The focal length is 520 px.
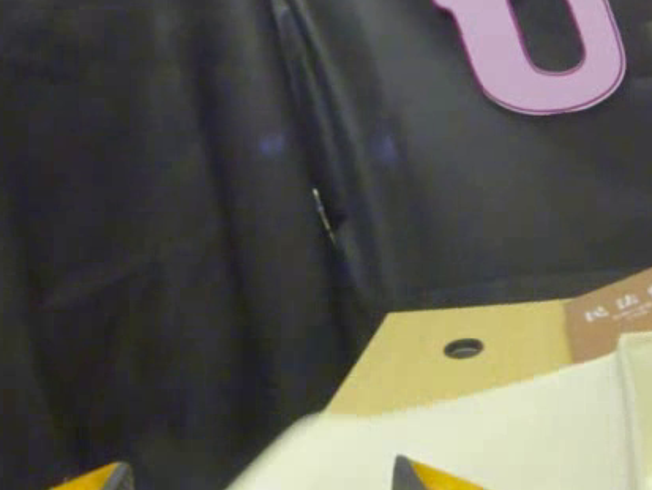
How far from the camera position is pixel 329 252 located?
102.6 cm

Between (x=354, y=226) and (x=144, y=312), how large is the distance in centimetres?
52.2

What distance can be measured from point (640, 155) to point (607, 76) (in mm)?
166

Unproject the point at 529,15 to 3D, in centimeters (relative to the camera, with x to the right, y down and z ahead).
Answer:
(37.2, -46.8, 78.5)

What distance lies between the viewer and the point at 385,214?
1.038 metres

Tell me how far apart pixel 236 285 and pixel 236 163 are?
0.787 feet

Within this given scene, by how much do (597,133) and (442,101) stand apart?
295 mm

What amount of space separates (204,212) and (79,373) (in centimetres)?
33.3

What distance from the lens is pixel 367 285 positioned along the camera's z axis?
1.088 meters

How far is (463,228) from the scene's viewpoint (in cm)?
98.1

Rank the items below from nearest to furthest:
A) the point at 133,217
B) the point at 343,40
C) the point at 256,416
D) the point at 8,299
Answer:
the point at 8,299, the point at 133,217, the point at 256,416, the point at 343,40

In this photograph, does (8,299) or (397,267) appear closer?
(8,299)

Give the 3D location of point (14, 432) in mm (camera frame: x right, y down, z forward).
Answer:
(-352, 245, 478)

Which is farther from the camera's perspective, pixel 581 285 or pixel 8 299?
pixel 581 285

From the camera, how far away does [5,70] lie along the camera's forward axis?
0.522 meters

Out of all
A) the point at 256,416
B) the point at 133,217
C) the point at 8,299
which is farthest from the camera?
the point at 256,416

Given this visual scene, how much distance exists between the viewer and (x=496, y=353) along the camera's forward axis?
26.68 inches

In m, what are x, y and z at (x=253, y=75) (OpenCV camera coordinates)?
(-0.124, -0.353, 0.882)

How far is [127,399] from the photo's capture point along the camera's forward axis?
62.2 centimetres

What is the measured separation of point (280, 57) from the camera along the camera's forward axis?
931 mm

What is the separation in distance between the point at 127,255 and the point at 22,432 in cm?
29.9

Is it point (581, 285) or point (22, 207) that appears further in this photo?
point (581, 285)

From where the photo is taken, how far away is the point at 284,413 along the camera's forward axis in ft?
2.940
